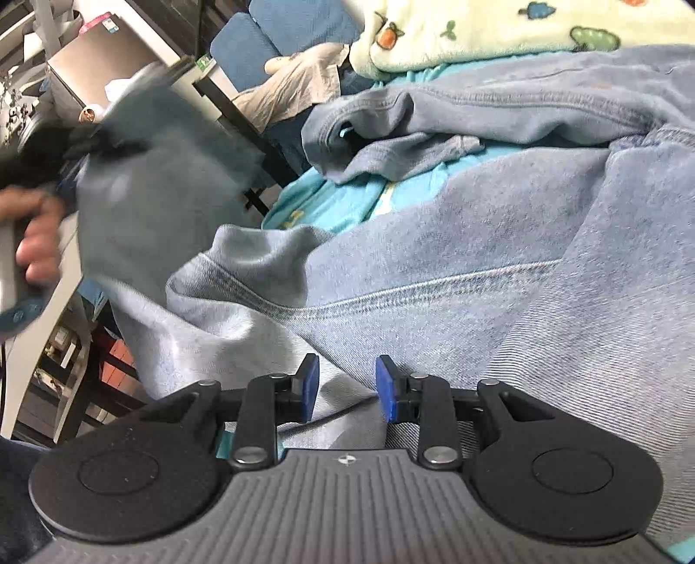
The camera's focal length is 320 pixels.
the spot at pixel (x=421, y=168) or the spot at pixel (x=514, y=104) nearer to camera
spot at pixel (x=514, y=104)
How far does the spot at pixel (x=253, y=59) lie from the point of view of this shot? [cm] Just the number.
106.4
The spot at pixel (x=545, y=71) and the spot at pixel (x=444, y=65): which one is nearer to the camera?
spot at pixel (x=545, y=71)
